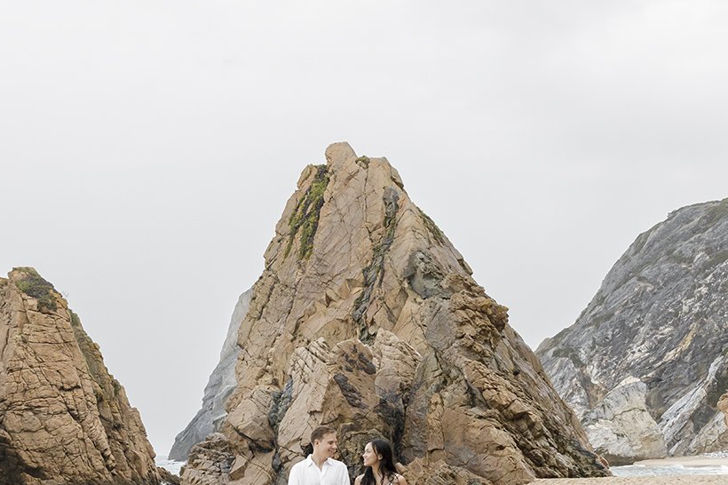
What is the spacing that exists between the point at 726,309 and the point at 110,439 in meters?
57.4

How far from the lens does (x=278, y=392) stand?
90.0 feet

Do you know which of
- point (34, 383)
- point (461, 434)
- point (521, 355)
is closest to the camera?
point (461, 434)

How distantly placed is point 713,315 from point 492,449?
205 feet

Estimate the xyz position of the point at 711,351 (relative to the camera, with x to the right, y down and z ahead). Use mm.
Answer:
(31334, 9897, 72173)

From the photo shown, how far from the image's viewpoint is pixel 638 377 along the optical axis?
76.8 m

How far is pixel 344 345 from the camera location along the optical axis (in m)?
24.5

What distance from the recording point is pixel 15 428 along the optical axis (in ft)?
134

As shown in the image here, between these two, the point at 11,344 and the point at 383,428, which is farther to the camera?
the point at 11,344

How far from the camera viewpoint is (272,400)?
88.3ft

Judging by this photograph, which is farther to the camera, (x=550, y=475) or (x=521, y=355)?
(x=521, y=355)

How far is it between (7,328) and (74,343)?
3565 mm

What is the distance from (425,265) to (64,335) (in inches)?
821

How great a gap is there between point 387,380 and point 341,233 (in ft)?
68.8

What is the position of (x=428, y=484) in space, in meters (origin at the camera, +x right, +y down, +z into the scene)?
(1.65, 6.20, 20.00)

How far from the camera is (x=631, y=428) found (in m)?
53.5

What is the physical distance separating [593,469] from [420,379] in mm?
7230

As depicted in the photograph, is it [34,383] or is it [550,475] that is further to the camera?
[34,383]

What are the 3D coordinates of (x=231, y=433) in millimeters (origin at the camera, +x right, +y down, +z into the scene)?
(-4586, 6611, 26995)

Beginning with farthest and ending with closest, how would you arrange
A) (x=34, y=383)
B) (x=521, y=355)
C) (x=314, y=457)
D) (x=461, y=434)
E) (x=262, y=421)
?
(x=34, y=383), (x=521, y=355), (x=262, y=421), (x=461, y=434), (x=314, y=457)

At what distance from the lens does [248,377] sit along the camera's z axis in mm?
47333

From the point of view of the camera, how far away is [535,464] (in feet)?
76.3

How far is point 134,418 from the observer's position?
174 ft
